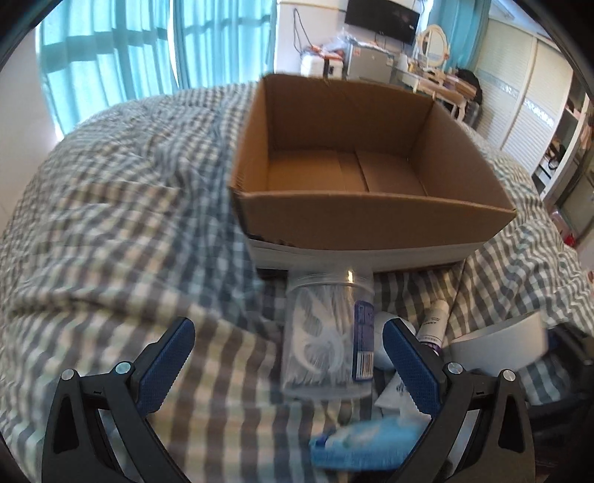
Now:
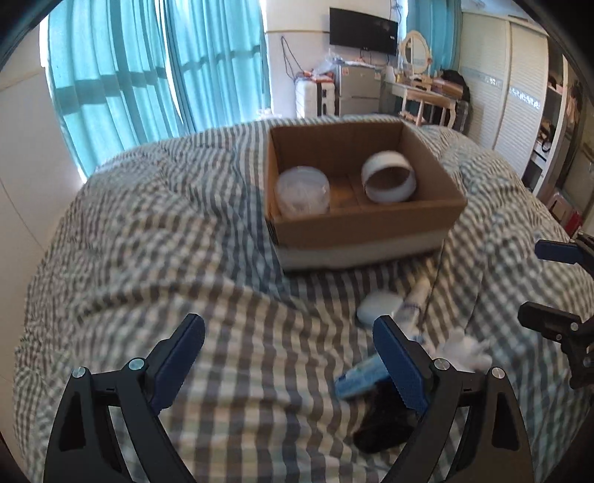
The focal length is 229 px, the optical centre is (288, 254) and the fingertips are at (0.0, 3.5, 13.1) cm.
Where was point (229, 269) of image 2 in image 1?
[181, 263]
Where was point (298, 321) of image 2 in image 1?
[269, 354]
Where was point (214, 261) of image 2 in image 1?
[159, 251]
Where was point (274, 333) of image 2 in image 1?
[234, 366]
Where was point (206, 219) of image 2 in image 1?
[164, 190]
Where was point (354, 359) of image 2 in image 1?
[341, 413]
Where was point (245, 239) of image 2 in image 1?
[208, 219]
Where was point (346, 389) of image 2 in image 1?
[324, 459]
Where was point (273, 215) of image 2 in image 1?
[244, 186]
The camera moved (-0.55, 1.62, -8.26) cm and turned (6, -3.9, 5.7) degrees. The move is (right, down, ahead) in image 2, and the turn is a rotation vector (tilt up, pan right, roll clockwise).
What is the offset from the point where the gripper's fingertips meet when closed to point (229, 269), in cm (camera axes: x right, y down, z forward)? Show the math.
Same point in image 1: (181, 263)
Lens distortion: too large to triangulate
Depth by eye ≈ 25.6 cm
Right of the camera = (x - centre x) * depth / focal length = (229 - 288) * 25.6 / 229 = -6.6 cm
Down from the camera = (y - centre y) * depth / focal length = (269 - 254) * 25.6 / 229 = 1.7 cm
From the fingertips = (right, down, depth) - fingertips = (-6.6, 1.7, 25.6) - (0.0, 3.5, 13.1) = (-6.6, -1.8, 12.5) cm
Between the fingers? no
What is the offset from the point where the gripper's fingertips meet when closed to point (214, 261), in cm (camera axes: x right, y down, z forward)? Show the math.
Same point in image 1: (159, 251)
Lens distortion: too large to triangulate
Depth by eye ≈ 24.6 cm
Right of the camera ≈ -8.3 cm
Down from the camera ≈ 0.8 cm
From the fingertips = (right, down, depth) - fingertips = (-8.3, 0.8, 24.6) - (0.0, 3.5, 13.1) = (-8.3, -2.7, 11.5) cm
Between the fingers? no
